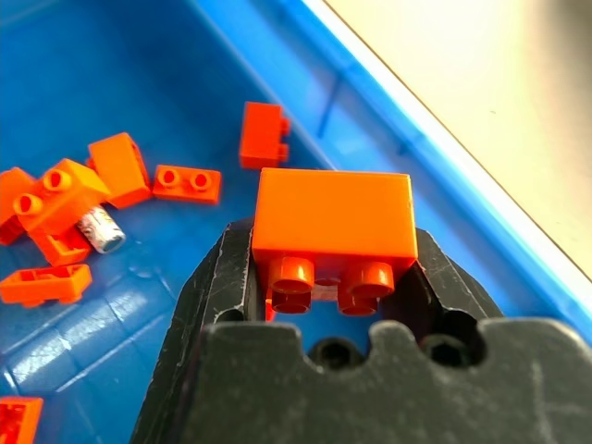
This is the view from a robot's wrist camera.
What is the distance between the camera and the orange brick seen at (333, 215)? Measure in inches.
Answer: 2.9
For this image, determine the depth of pixel (475, 324). Measure in inches.
Answer: 2.4
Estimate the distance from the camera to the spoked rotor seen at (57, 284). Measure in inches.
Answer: Not visible
